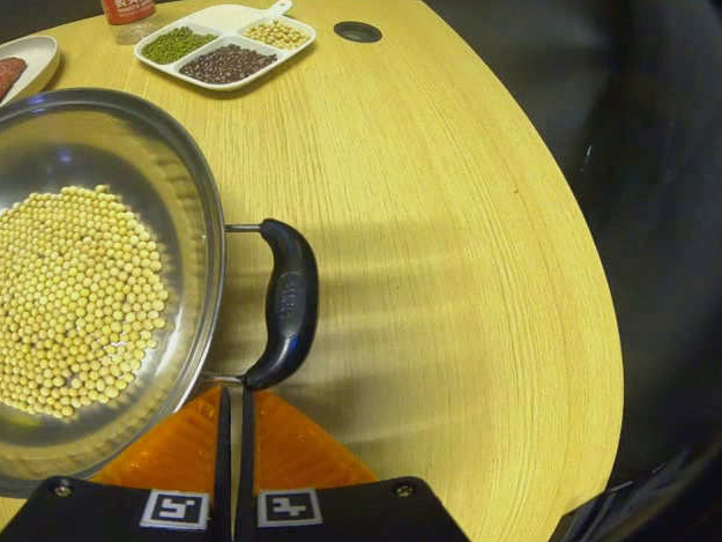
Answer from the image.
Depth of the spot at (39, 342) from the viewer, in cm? 15.1
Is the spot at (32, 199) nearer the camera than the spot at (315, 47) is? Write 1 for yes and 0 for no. 1
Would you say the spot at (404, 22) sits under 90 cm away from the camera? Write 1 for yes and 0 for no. 1
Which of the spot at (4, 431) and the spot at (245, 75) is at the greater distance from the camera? spot at (245, 75)
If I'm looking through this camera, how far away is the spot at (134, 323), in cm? 17.3
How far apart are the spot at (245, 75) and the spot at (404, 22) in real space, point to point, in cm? 25.3
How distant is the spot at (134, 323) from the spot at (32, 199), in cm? 13.9
